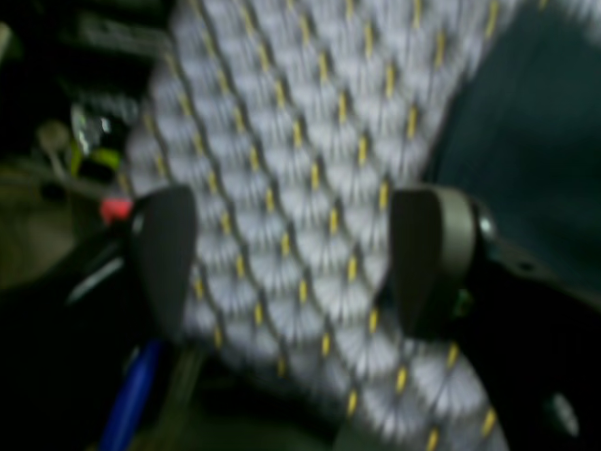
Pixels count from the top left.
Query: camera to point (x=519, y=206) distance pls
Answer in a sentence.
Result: The camera sees point (x=519, y=206) at a depth of 17.7 cm.
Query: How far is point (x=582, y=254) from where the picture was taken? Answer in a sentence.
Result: From the viewpoint of this photo, point (x=582, y=254) is 16.7 cm away.
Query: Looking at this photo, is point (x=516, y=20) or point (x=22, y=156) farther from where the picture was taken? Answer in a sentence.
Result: Between point (x=22, y=156) and point (x=516, y=20), the one that lies farther from the camera is point (x=22, y=156).
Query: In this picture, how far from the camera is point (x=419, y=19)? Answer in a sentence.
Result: The camera sees point (x=419, y=19) at a depth of 20.5 cm.
